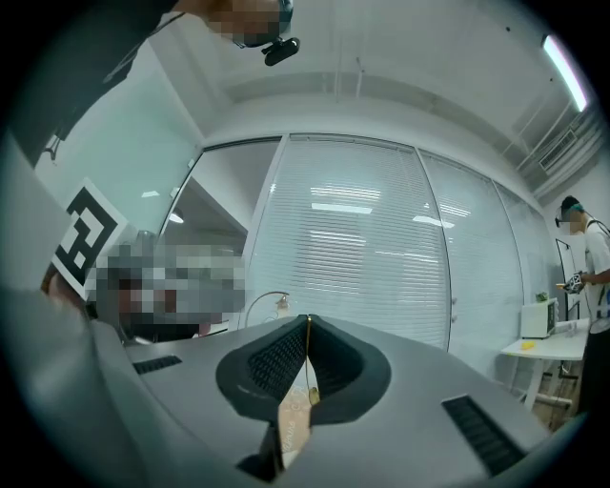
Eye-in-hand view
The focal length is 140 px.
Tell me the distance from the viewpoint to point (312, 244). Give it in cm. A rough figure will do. approximately 72 cm
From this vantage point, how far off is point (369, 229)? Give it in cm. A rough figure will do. approximately 73 cm
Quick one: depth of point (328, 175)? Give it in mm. approximately 865 mm
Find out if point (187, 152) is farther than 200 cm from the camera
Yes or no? no
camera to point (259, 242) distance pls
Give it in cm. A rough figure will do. approximately 73 cm
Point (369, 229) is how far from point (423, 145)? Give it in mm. approximately 1117 mm
